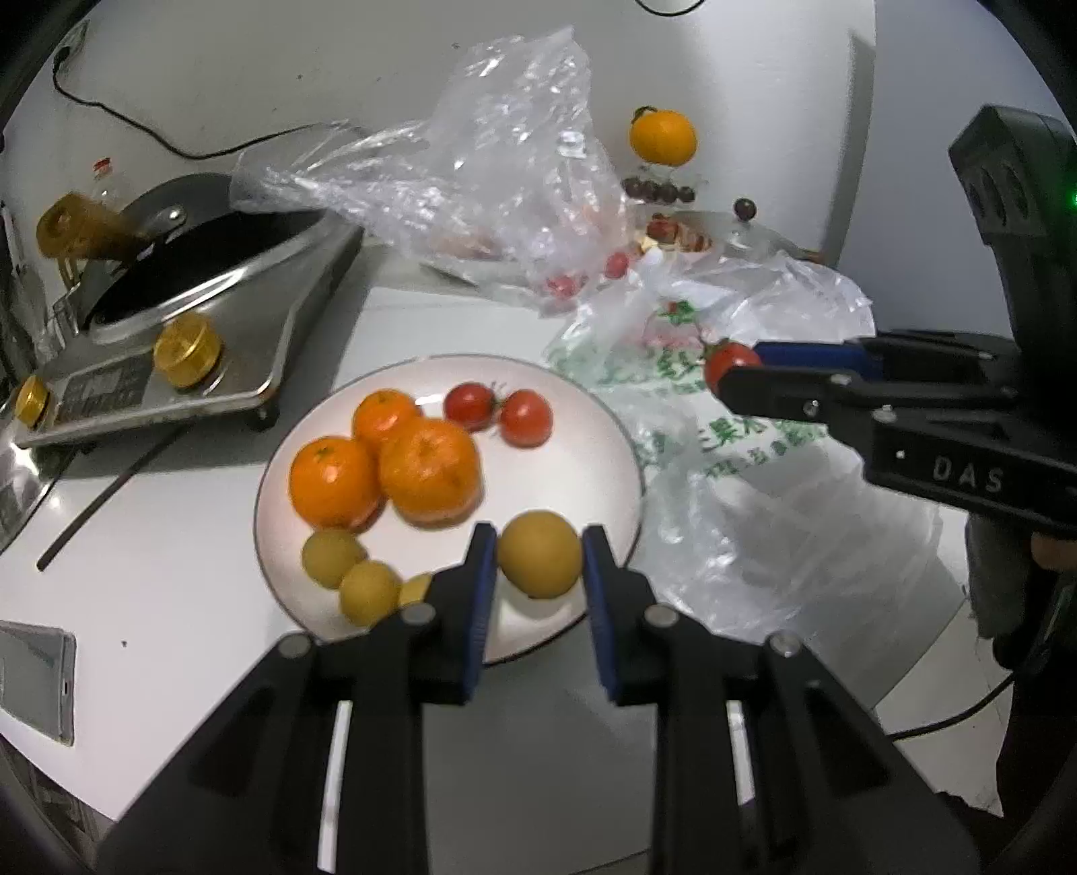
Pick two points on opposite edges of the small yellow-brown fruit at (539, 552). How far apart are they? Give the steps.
True size ≈ 2.6 cm
Edges: (539, 510), (539, 600)
Size in pixels = 600 - 510 = 90 px
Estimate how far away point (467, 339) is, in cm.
31.6
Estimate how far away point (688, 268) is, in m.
0.270
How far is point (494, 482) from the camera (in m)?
0.202
